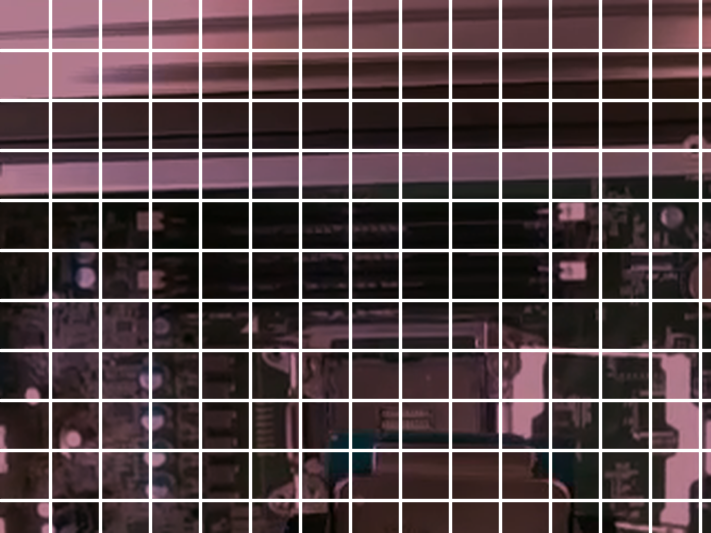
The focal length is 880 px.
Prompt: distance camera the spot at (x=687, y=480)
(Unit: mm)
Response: 287

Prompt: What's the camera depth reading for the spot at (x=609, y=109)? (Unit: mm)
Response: 167

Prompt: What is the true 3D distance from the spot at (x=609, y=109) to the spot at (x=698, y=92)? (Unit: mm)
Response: 17

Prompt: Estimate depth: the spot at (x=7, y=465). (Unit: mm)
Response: 305

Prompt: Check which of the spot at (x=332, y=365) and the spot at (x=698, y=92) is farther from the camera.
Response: spot at (x=332, y=365)

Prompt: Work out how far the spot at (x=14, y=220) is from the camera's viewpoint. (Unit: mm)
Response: 328

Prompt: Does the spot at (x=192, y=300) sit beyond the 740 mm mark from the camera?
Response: No.

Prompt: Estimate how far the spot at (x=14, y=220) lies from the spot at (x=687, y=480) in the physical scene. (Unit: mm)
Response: 255

